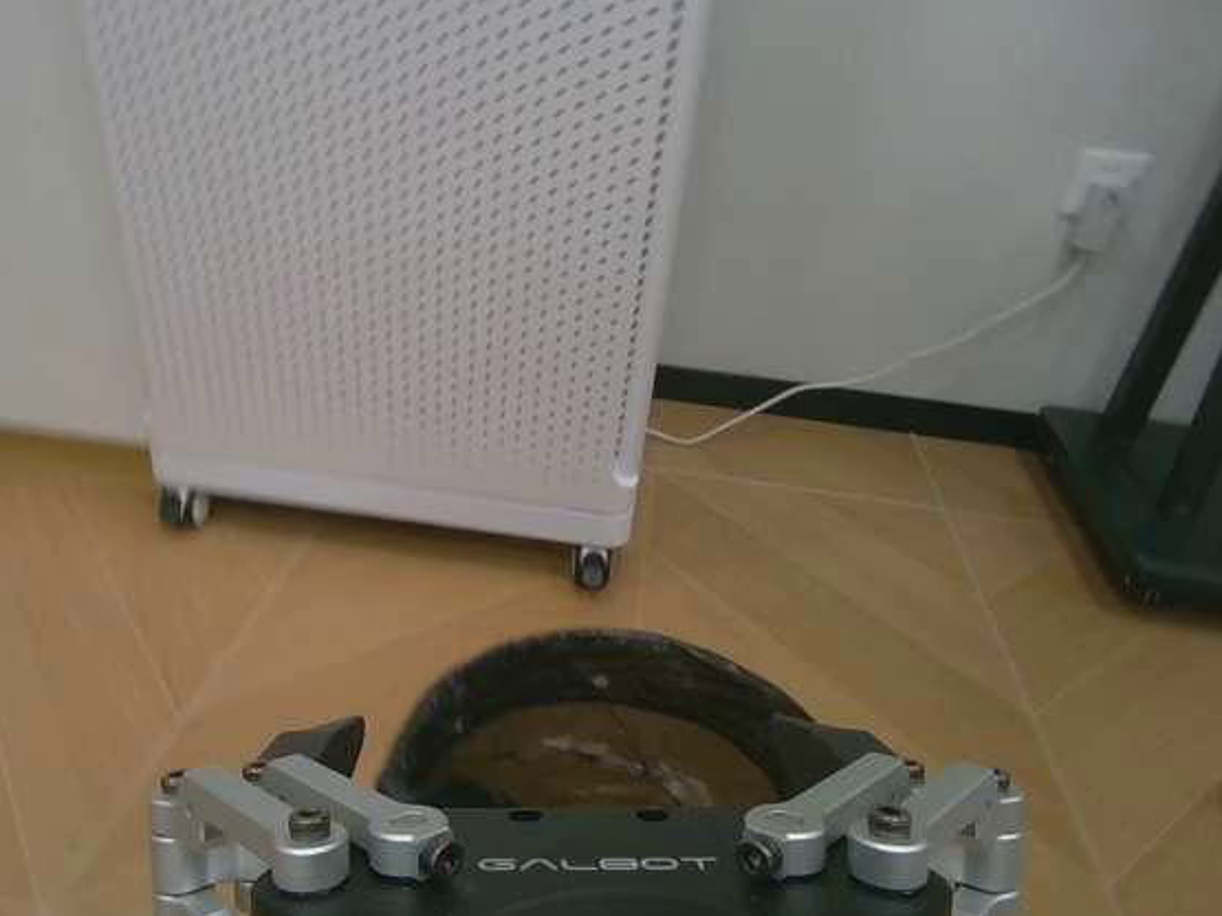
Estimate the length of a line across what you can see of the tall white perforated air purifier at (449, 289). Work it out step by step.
Actual span ≈ 54.0 cm
Edges: (135, 289), (663, 289)
Span in the image = 663 − 135 = 528 px
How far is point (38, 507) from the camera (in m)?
1.079
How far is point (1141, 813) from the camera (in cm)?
78.1
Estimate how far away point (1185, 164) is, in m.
1.134
